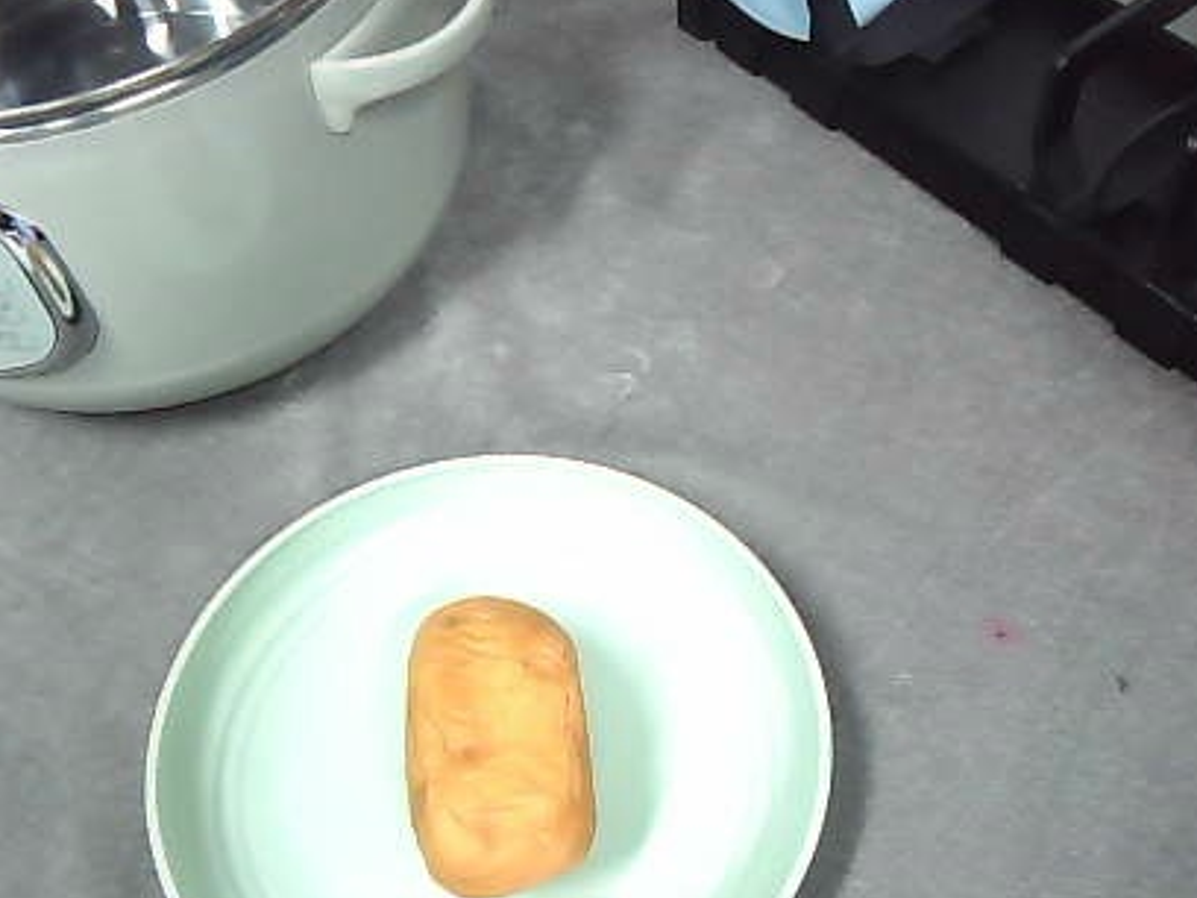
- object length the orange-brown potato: 84 millimeters
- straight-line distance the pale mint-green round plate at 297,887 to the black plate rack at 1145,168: 384 millimeters
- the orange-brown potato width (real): 48 millimeters
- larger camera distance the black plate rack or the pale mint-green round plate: the black plate rack
